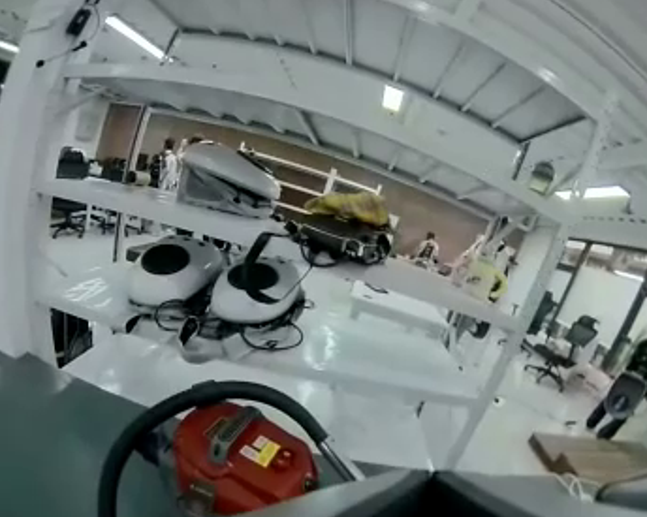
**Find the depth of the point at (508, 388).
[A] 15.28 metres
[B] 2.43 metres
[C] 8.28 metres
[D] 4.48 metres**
[B]

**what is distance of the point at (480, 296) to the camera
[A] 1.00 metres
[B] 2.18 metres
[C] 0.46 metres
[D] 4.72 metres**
[A]

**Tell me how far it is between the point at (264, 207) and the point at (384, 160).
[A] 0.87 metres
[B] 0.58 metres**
[B]

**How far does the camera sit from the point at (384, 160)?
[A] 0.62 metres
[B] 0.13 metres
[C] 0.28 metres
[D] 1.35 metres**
[D]

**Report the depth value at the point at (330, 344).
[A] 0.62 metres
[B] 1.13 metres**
[B]

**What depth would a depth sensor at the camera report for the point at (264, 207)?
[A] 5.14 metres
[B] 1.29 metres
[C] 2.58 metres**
[B]

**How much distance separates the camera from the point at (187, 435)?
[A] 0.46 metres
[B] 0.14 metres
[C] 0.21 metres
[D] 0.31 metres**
[A]

